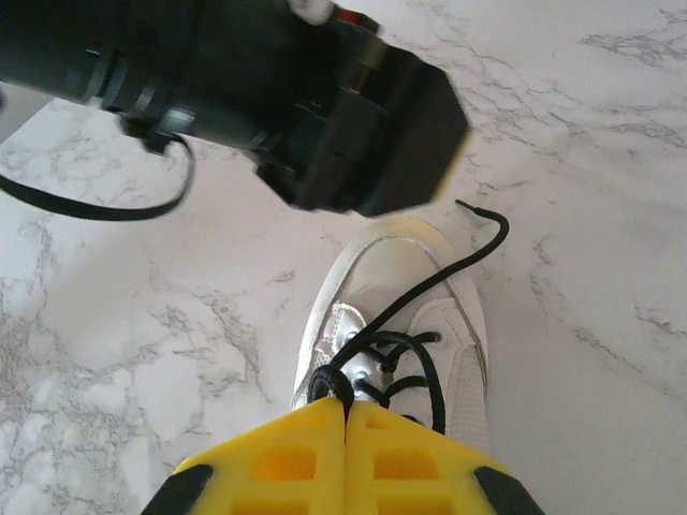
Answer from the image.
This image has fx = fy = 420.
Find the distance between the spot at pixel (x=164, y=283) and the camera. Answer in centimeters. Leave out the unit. 29.9
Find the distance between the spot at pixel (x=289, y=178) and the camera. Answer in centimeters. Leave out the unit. 14.8
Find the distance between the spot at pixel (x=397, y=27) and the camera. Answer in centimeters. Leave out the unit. 38.2
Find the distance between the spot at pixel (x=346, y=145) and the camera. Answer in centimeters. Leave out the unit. 13.9
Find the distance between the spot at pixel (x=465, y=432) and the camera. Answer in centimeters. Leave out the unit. 14.8
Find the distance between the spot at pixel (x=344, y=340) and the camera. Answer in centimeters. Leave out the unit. 18.1
